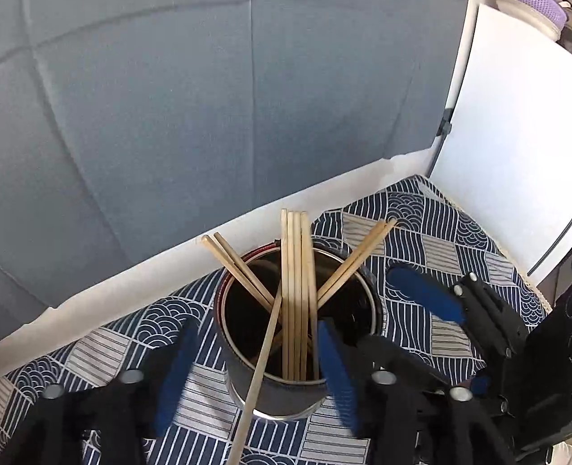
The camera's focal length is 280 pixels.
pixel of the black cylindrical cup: (293, 394)
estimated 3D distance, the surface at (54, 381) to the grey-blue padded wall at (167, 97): 36.0 centimetres.
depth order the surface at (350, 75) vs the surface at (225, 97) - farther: The surface at (350, 75).
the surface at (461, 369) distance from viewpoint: 28.8 centimetres.
